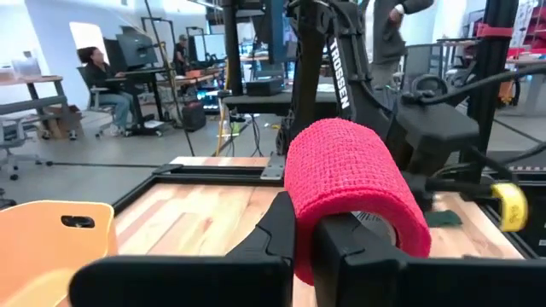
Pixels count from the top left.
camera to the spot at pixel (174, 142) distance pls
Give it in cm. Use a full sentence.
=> In this image, the depth of the spot at pixel (174, 142) is roughly 385.2 cm.
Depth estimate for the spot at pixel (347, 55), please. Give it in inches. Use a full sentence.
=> Relative to the camera, the spot at pixel (347, 55) sits at a depth of 14.6 in.
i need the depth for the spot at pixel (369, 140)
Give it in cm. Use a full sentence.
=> Relative to the camera, the spot at pixel (369, 140) sits at a depth of 11.2 cm.
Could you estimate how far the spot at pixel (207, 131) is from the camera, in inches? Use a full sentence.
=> Measured from the camera, the spot at pixel (207, 131) is 162.2 in away.
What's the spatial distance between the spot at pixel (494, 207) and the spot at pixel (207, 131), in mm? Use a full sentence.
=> Measured in 3D, the distance from the spot at pixel (494, 207) to the spot at pixel (207, 131) is 3889 mm.
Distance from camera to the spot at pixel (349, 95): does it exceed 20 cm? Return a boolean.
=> True
